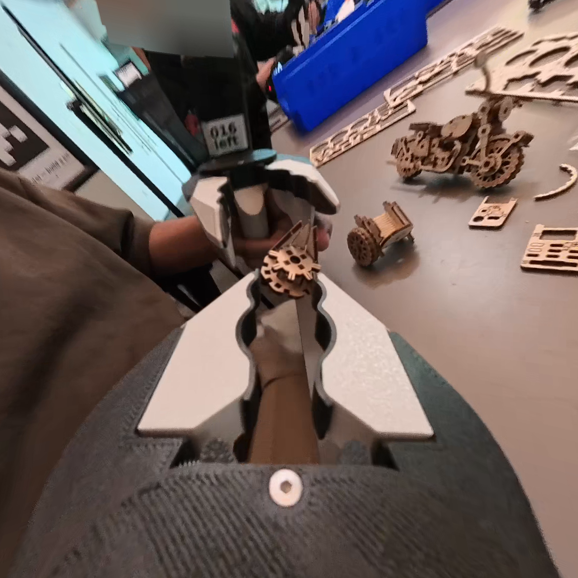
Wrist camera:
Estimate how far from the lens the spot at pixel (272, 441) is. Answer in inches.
Somewhere near 10.3 in.
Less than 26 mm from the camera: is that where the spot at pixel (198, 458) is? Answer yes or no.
no
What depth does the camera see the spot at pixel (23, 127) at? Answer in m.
It's roughly 0.596 m from the lens.
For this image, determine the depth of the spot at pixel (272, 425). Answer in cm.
The depth is 27.3 cm.
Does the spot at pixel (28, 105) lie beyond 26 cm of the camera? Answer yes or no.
yes
